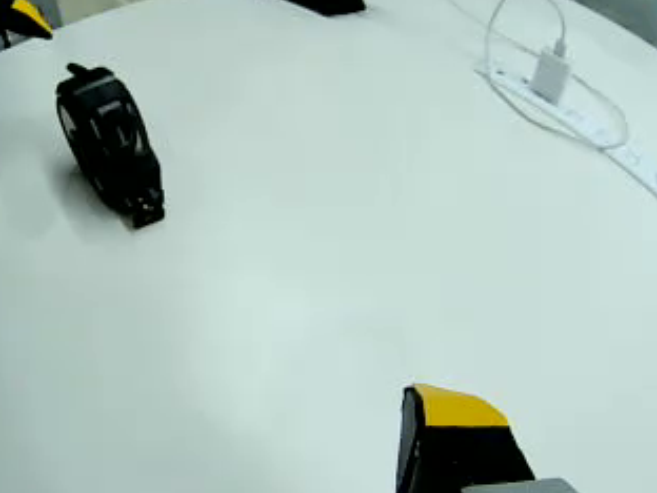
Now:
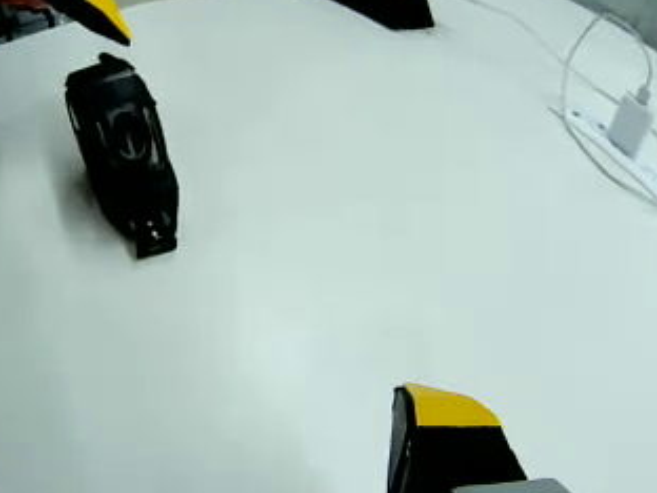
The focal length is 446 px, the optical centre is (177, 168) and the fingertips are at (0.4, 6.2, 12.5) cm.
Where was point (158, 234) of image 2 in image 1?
[149, 207]
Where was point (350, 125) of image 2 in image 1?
[297, 103]
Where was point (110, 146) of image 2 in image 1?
[103, 138]
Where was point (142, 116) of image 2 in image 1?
[126, 111]
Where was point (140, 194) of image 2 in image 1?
[129, 176]
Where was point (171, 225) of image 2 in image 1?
[159, 198]
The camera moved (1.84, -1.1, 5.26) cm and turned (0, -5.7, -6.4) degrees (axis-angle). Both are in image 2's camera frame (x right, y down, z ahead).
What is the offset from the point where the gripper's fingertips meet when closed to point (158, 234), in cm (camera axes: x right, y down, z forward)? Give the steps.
In image 1: (149, 207)
Lens distortion: small
Corrected for the turn = (149, 207) rotated by (0, 5.7, 6.4) degrees = (189, 206)
Shift in x = 189 - 158 = 31 px
Pixels from centre = 189 - 177 = 12 px
Depth = (focal length * move right - pixels from centre * move ahead) / shift = (446 * 1.84 - 12 * 5.26) / 31 = (820.64 - 63.12) / 31 = 757.52 / 31 = 24.4 cm
Right of the camera = (x - centre x) * depth / focal length = (158 - 177) * 24.4 / 446 = -1.0 cm
Down from the camera = (y - centre y) * depth / focal length = (234 - 168) * 24.4 / 446 = 3.6 cm
From the fingertips = (right, down, depth) - fingertips = (-1.0, 3.6, 24.4) - (0.4, 6.2, 12.5) = (-1.4, -2.6, 11.9) cm
Between the fingers? no
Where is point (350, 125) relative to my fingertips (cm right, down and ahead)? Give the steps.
In image 1: (297, 103)
Lens distortion: small
Corrected for the turn = (297, 103) rotated by (0, 5.7, 6.4) degrees = (353, 118)
Shift in y = 118 - 125 = -7 px, too small to triangulate
Depth by eye ≈ 32.9 cm
Right of the camera ≈ 13.6 cm
Down from the camera ≈ -3.3 cm
From the fingertips = (right, down, depth) - fingertips = (13.6, -3.3, 32.9) - (0.4, 6.2, 12.5) = (13.2, -9.5, 20.4) cm
Between the fingers? no
